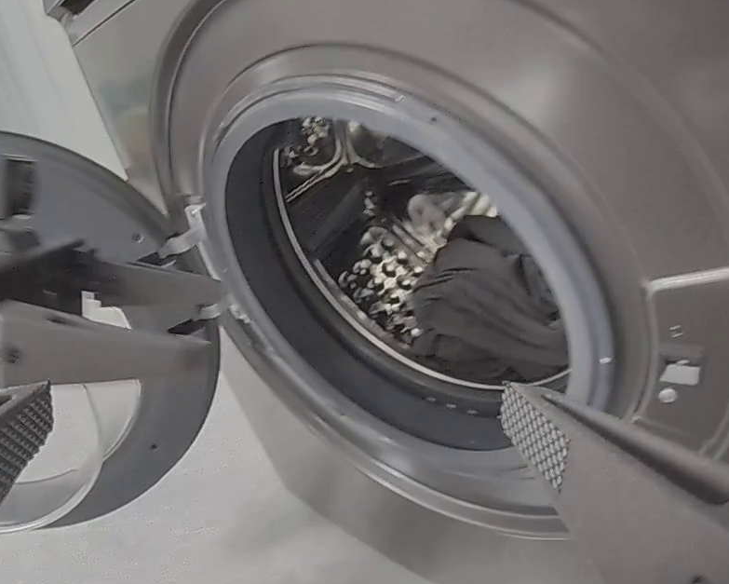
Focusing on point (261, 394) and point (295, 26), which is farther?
point (261, 394)

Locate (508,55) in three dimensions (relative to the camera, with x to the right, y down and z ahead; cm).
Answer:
(6.1, -9.0, 17.7)

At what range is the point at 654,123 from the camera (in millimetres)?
161

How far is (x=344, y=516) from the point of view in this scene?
2.182 feet

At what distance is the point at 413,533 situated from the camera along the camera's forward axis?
0.54m

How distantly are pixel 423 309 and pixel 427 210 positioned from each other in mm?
228

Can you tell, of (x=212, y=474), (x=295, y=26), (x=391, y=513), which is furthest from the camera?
(x=212, y=474)

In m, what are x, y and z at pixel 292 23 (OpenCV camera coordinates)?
(-0.035, -0.140, 0.226)

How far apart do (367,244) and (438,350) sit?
268mm

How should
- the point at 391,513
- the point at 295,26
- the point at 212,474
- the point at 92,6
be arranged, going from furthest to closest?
the point at 212,474 → the point at 391,513 → the point at 92,6 → the point at 295,26

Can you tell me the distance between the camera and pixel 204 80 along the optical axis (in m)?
0.30

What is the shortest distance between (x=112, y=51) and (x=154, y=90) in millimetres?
63

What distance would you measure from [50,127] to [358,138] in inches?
72.52

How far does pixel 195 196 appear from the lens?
40.7 cm

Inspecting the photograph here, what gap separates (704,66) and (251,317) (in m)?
0.41

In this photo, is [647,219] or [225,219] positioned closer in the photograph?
[647,219]

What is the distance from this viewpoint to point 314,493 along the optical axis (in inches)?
26.96

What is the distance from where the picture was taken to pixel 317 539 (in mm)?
707

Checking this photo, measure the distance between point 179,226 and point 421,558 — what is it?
1.562ft

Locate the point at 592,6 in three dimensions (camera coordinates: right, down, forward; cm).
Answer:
(8.4, -9.2, 14.3)

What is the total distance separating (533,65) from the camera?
17.4 cm

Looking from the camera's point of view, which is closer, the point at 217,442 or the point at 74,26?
the point at 74,26

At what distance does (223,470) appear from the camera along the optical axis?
852 mm
